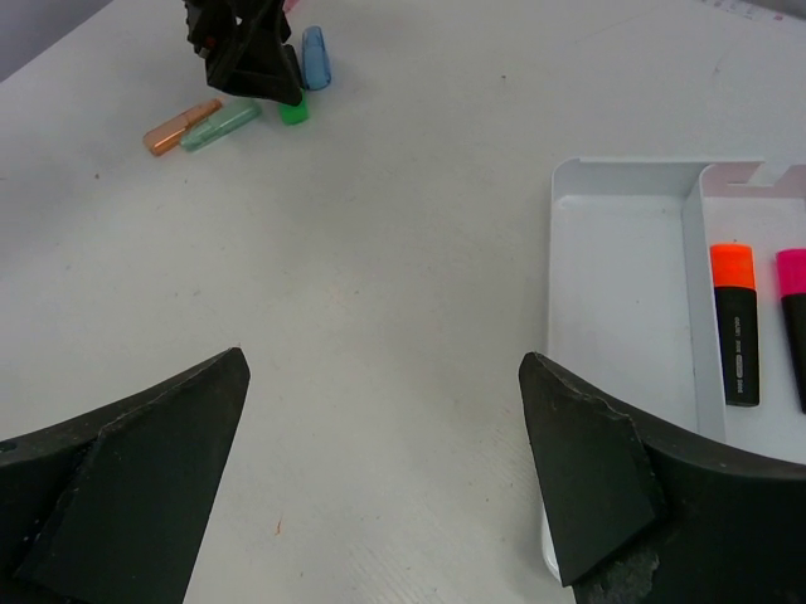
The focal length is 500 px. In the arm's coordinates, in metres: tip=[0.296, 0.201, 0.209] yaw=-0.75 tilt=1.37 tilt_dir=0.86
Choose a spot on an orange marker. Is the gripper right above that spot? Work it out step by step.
Orange marker: at (737, 321)
Spot straight below the gripper: (446, 470)
Offset right in the image ≈ 0.184 m
Offset up in the image ≈ 0.080 m
Image right, in the arm's axes = (cos(yaw), sin(yaw)) = (cos(-0.75), sin(-0.75)) = (0.732, -0.682)
Image up, in the arm's axes = (-sin(yaw), cos(yaw)) = (0.682, 0.732)
Move = offset right × image right + offset up × image up = 0.184 × (0.732, -0.682) + 0.080 × (0.682, 0.732) = (0.189, -0.067) m
Goal = tip + move = (0.296, 0.201) + (0.189, -0.067) = (0.485, 0.134) m
Length of the move = √(0.189² + (-0.067)²) = 0.201 m
Lined up (within 0.02 m)? 0.201 ≥ 0.02, so no
